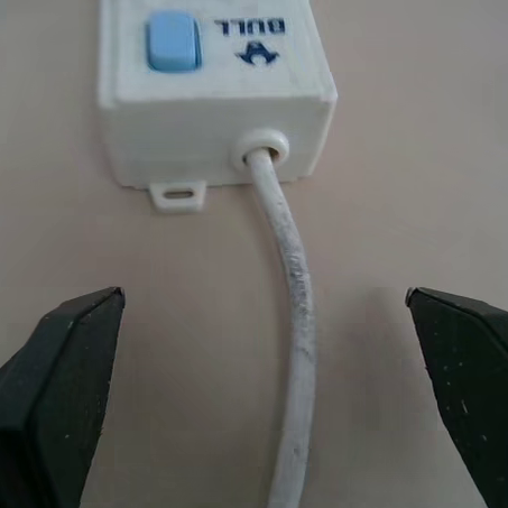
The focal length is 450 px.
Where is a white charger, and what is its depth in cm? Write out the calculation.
Position in the image: (211, 81)
Edge pixels: (100, 105), (334, 105)
Size in the image = 334 - 100 = 234 px
Actual size: about 5.6 cm
Depth = focal length * actual size / size in the image = 450 * 5.6 / 234 = 10.8 cm
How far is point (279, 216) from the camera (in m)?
0.11
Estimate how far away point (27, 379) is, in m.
0.06
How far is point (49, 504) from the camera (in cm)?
6.5
